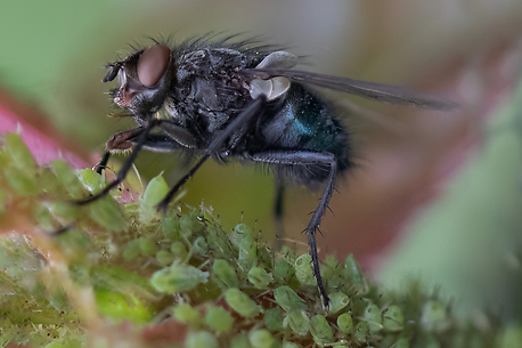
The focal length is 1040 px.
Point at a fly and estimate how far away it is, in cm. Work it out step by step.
Location: (242, 116)
Opposite edges: (112, 92), (450, 106)
Size in the image = sqrt((450 - 112)^2 + (106 - 92)^2) = 338 px
Physical size ≈ 1.1 cm
Distance = focal length * physical size / size in the image = 1040 * 1.1 / 338 = 3.4 cm
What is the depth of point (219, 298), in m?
0.025
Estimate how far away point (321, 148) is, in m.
0.034
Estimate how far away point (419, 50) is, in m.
0.041
